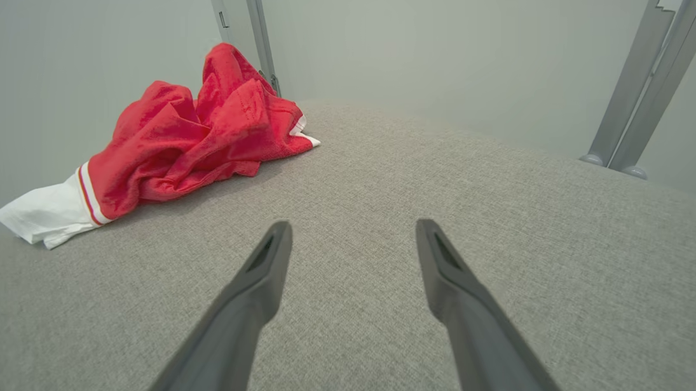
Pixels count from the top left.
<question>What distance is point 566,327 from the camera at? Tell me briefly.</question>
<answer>Along the camera's viewing axis, point 566,327 is 0.157 m out.</answer>
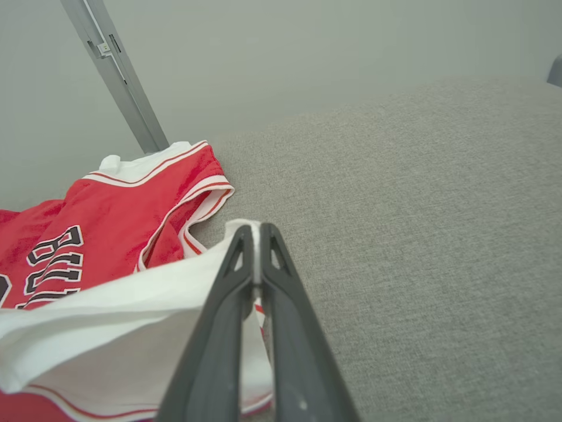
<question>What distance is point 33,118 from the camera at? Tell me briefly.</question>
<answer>Along the camera's viewing axis, point 33,118 is 0.601 m out.</answer>
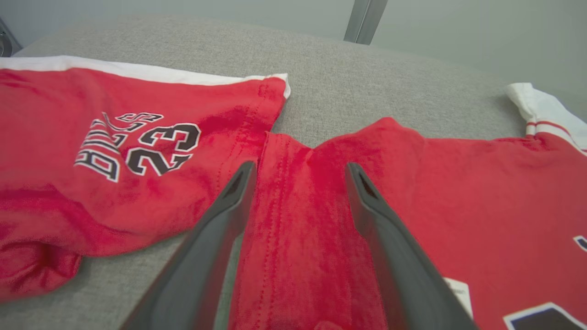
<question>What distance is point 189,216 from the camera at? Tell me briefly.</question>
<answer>Along the camera's viewing axis, point 189,216 is 0.103 m out.</answer>
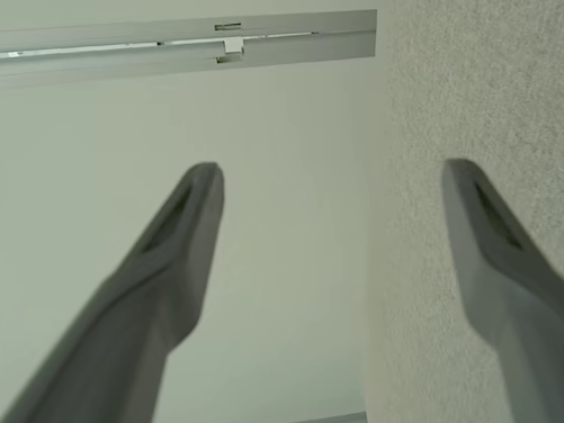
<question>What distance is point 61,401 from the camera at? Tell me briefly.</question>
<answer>Along the camera's viewing axis, point 61,401 is 0.069 m out.</answer>
